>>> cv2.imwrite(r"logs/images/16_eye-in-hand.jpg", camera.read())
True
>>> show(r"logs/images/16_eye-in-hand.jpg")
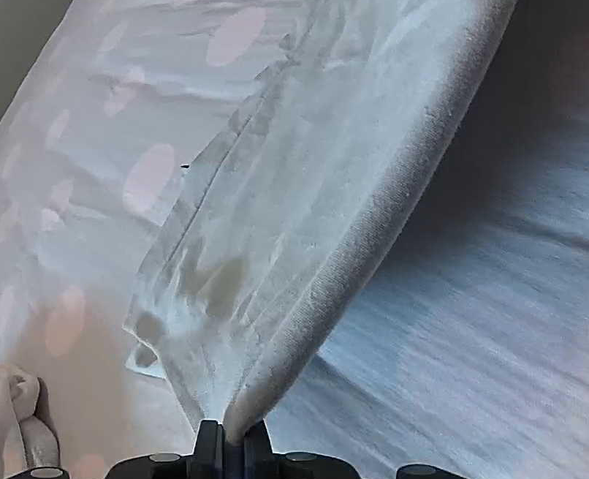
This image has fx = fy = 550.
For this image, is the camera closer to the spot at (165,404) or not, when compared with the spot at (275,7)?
Yes
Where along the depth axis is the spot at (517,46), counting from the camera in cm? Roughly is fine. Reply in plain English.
Looking through the camera, the spot at (517,46) is about 26 cm away.
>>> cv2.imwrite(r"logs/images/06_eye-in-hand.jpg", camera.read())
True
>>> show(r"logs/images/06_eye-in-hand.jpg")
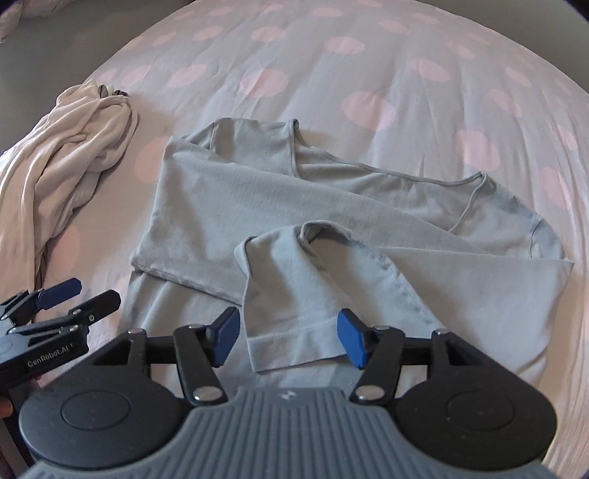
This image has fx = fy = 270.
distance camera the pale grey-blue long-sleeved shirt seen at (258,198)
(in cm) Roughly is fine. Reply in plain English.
The distance from the camera to the pale grey-blue long-sleeved shirt seen at (258,198) is 26 cm.
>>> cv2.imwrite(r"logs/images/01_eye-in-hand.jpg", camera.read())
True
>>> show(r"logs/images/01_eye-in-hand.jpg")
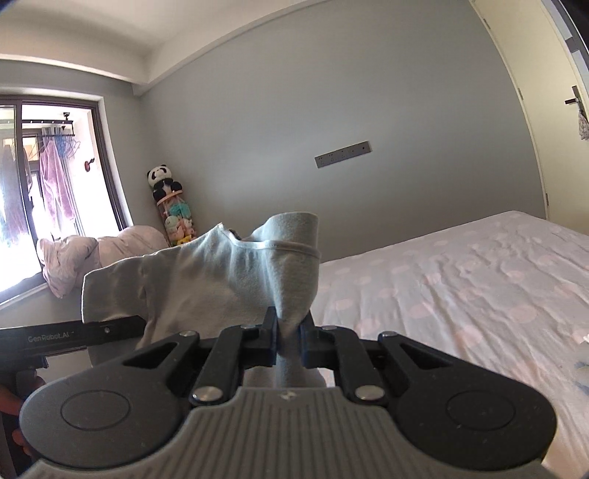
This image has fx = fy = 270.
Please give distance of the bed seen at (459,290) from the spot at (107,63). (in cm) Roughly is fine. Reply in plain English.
The bed seen at (459,290) and the spot at (107,63) sit about 287 cm from each other.
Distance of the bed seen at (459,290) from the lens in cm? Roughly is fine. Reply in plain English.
The camera's distance to the bed seen at (459,290) comes out to 65 cm.
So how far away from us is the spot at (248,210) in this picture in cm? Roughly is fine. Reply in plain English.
From where the picture was taken, the spot at (248,210) is about 228 cm away.
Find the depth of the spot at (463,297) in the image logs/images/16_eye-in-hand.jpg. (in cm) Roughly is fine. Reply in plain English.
Looking through the camera, the spot at (463,297) in the image logs/images/16_eye-in-hand.jpg is about 23 cm away.
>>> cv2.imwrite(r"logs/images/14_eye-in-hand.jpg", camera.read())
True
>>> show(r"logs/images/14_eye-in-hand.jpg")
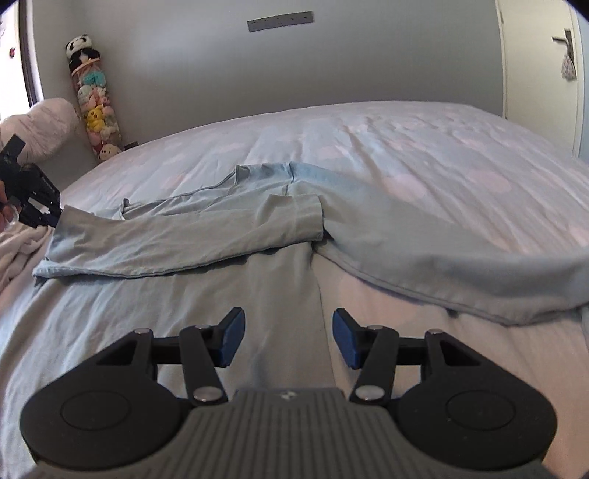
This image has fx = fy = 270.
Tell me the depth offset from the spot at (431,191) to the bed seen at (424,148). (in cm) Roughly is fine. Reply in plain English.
Seen from the camera, the bed seen at (424,148) lies further off than the spot at (431,191) by about 13 cm.
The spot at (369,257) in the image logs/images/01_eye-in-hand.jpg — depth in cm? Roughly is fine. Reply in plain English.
The photo places the spot at (369,257) in the image logs/images/01_eye-in-hand.jpg at a depth of 124 cm.
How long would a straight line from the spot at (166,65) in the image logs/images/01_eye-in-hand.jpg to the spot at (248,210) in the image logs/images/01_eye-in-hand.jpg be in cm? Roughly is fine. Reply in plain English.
The segment joining the spot at (166,65) in the image logs/images/01_eye-in-hand.jpg and the spot at (248,210) in the image logs/images/01_eye-in-hand.jpg has a length of 168 cm.
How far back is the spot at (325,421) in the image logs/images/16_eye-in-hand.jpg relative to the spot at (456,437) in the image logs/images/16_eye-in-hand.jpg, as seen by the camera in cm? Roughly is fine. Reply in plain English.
Relative to the spot at (456,437) in the image logs/images/16_eye-in-hand.jpg, the spot at (325,421) in the image logs/images/16_eye-in-hand.jpg is further back by 4 cm.
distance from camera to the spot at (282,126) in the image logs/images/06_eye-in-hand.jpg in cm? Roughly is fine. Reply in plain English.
The distance between the lens and the spot at (282,126) in the image logs/images/06_eye-in-hand.jpg is 29 cm.
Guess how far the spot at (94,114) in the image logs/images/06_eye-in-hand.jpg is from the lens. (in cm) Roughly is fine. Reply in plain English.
The spot at (94,114) in the image logs/images/06_eye-in-hand.jpg has a depth from the camera of 30 cm.
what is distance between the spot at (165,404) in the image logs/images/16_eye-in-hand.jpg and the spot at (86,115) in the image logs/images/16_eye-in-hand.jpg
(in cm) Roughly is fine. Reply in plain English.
From the spot at (165,404) in the image logs/images/16_eye-in-hand.jpg to the spot at (86,115) in the image logs/images/16_eye-in-hand.jpg it is 45 cm.
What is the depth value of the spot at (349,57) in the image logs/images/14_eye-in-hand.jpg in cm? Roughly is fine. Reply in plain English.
The distance from the camera to the spot at (349,57) in the image logs/images/14_eye-in-hand.jpg is 147 cm.
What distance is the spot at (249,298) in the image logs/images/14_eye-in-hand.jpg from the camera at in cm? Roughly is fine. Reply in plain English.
The range from the camera to the spot at (249,298) in the image logs/images/14_eye-in-hand.jpg is 22 cm.
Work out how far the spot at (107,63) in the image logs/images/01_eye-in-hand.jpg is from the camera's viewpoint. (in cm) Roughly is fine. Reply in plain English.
The camera is separated from the spot at (107,63) in the image logs/images/01_eye-in-hand.jpg by 161 cm.
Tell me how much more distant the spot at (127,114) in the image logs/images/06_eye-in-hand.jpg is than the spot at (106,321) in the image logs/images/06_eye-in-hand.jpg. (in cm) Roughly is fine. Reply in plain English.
The spot at (127,114) in the image logs/images/06_eye-in-hand.jpg sits deeper in the scene than the spot at (106,321) in the image logs/images/06_eye-in-hand.jpg, by 8 cm.
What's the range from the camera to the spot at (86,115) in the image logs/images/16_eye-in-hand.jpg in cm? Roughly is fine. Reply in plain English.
The z-distance from the camera to the spot at (86,115) in the image logs/images/16_eye-in-hand.jpg is 65 cm.
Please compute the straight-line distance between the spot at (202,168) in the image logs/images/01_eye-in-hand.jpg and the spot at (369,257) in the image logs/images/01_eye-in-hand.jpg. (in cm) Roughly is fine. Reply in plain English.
Straight-line distance, the spot at (202,168) in the image logs/images/01_eye-in-hand.jpg to the spot at (369,257) in the image logs/images/01_eye-in-hand.jpg: 171 cm.
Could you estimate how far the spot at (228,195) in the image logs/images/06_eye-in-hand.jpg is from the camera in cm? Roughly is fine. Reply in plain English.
The spot at (228,195) in the image logs/images/06_eye-in-hand.jpg appears at a camera distance of 26 cm.
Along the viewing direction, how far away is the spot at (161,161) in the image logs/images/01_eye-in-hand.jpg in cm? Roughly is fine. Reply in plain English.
The distance from the camera to the spot at (161,161) in the image logs/images/01_eye-in-hand.jpg is 237 cm.
